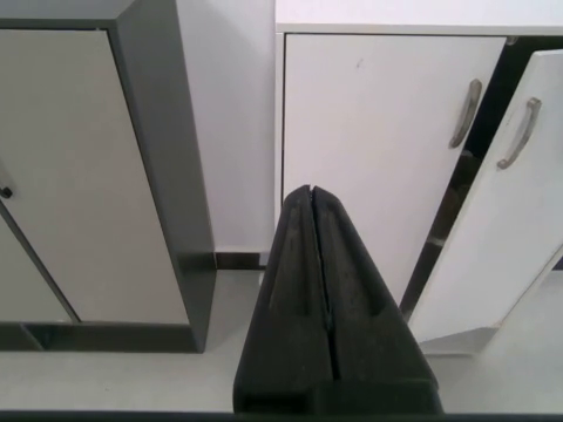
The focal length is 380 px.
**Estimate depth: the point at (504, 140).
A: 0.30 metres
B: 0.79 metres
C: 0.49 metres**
C

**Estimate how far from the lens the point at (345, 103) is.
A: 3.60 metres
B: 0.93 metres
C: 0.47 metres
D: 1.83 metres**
C

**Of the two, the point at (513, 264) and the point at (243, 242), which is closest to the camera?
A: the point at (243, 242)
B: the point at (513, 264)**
B

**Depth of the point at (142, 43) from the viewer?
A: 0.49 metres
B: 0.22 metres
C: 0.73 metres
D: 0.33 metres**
A

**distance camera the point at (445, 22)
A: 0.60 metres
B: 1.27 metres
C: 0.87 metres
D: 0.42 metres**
D

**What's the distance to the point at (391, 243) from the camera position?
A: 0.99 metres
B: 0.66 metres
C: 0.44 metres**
B

